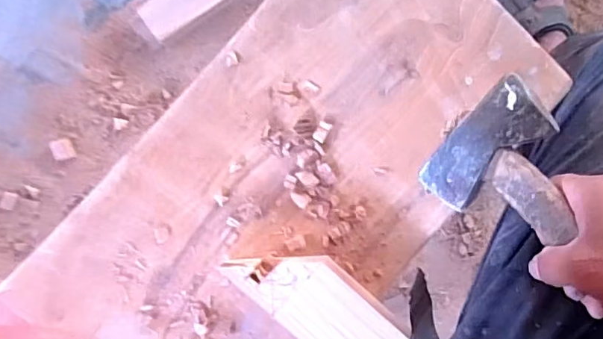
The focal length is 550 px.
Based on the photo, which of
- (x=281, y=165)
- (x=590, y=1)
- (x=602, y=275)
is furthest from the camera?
(x=590, y=1)

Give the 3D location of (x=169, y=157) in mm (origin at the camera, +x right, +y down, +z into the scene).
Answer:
(-103, -8, 495)

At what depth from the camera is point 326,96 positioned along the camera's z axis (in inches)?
18.62

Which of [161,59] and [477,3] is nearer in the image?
[477,3]

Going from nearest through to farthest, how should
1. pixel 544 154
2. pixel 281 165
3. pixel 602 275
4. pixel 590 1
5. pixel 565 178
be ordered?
pixel 602 275
pixel 565 178
pixel 544 154
pixel 281 165
pixel 590 1

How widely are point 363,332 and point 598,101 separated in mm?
265

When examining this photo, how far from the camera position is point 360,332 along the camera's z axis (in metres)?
0.443

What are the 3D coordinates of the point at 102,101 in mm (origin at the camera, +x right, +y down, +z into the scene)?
(-306, -107, 1006)

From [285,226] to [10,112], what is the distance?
26.96 inches

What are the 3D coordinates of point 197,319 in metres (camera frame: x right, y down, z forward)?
(-0.084, 0.128, 0.493)

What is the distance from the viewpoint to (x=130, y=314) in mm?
500

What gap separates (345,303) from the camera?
1.460ft

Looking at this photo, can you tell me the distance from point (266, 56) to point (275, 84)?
0.075ft

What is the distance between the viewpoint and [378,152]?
470 millimetres

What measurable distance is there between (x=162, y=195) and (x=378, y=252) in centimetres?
18.6

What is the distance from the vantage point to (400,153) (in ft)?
1.533

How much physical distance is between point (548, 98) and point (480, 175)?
0.445 feet

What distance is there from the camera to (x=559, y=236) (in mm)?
339

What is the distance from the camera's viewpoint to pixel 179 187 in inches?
19.47

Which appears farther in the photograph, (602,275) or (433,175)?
(433,175)

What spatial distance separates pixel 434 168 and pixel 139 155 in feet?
0.825

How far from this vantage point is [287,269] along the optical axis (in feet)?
1.476

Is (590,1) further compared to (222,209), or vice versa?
(590,1)
